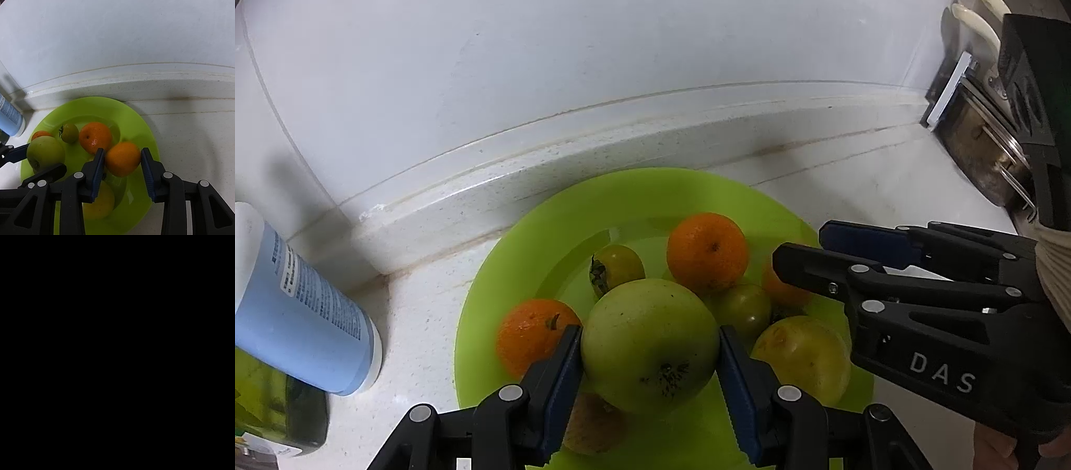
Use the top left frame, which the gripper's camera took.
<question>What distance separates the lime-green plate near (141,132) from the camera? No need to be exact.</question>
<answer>158 millimetres</answer>
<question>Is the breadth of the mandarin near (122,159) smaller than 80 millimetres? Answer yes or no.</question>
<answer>yes</answer>
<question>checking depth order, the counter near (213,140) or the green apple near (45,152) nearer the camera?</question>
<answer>the green apple</answer>
